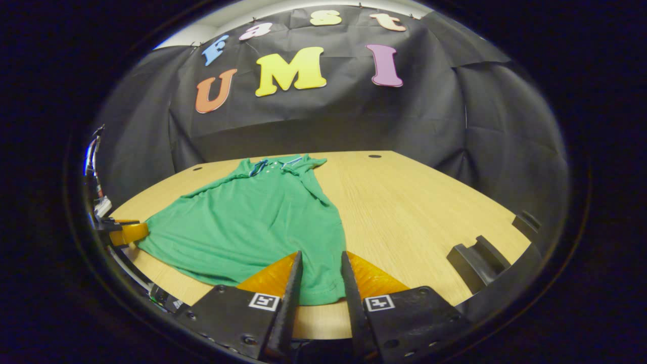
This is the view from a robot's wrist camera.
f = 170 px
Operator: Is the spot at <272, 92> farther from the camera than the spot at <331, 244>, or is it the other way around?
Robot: The spot at <272, 92>.
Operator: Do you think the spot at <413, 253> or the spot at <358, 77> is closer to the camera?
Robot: The spot at <413, 253>.
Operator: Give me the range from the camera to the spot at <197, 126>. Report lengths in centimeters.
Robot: 66.1 centimeters.
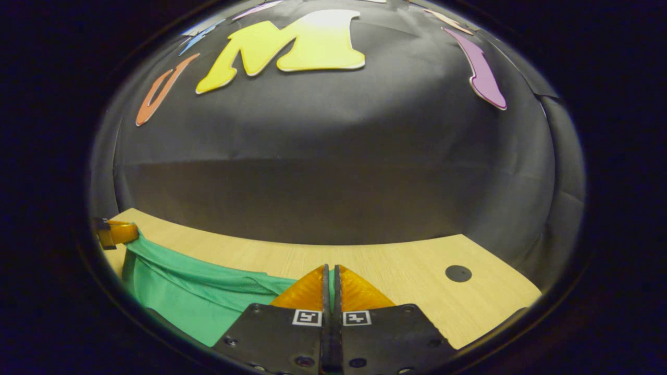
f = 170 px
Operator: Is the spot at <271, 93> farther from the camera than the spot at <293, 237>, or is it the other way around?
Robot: The spot at <293, 237>.
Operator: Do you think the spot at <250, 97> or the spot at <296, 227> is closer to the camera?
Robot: The spot at <250, 97>.
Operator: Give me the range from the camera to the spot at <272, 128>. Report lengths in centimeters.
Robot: 21.6 centimeters.
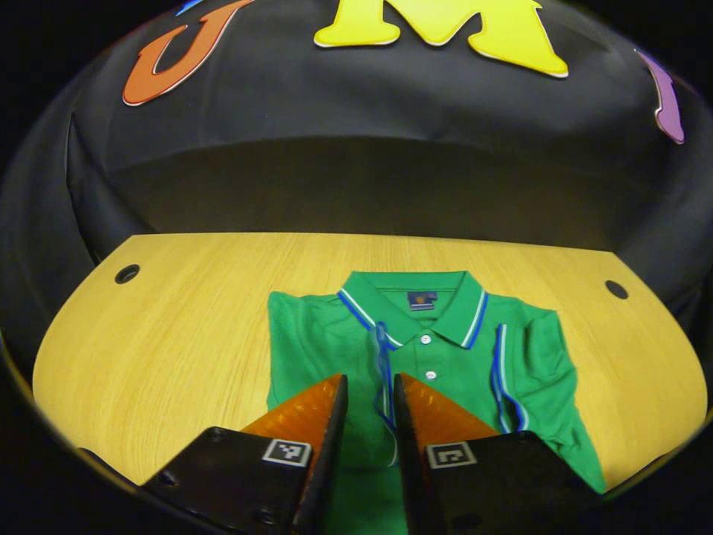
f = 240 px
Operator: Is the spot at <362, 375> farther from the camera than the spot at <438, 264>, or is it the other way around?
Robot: The spot at <438, 264>.
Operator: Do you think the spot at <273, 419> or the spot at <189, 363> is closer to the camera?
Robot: The spot at <273, 419>.
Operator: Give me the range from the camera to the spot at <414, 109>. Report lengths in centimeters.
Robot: 21.1 centimeters.
